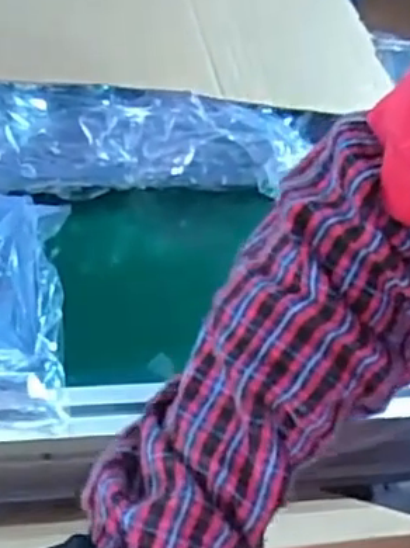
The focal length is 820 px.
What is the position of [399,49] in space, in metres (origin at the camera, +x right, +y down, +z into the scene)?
(0.221, -0.258, 0.962)

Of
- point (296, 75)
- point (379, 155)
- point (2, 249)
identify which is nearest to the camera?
point (379, 155)

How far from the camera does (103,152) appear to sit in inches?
27.85

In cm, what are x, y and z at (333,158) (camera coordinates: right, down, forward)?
(5.8, -5.4, 38.5)

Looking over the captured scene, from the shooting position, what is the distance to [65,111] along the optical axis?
0.701 meters

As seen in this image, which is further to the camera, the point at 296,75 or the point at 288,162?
the point at 296,75

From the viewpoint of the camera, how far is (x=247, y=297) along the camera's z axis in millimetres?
383

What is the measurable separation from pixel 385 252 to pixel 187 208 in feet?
1.374

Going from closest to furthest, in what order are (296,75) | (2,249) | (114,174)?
(2,249)
(114,174)
(296,75)

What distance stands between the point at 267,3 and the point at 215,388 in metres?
0.732

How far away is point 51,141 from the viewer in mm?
700

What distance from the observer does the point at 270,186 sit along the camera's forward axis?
29.46 inches

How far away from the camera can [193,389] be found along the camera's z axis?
1.265 feet

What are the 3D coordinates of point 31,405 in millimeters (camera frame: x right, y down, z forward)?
(-111, 84, 523)

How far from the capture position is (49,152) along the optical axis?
70.0 centimetres

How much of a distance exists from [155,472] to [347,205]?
14.6cm

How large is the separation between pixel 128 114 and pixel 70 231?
12.7cm

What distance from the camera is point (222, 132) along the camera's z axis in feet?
2.416

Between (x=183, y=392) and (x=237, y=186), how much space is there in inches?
16.14

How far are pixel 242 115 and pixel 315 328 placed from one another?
40.0 centimetres

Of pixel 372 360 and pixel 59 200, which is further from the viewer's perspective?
pixel 59 200

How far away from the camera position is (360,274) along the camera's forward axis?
37.8 centimetres
